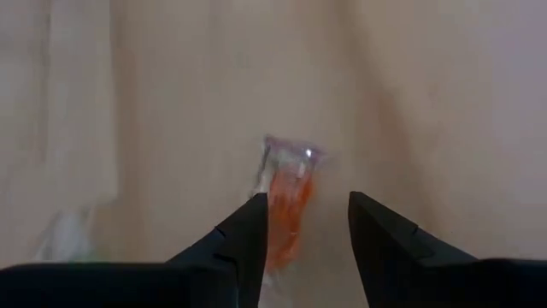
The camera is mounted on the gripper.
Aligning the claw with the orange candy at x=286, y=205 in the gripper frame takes 0.006 m left and 0.008 m down.
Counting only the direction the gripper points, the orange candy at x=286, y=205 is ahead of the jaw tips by 0.011 m.
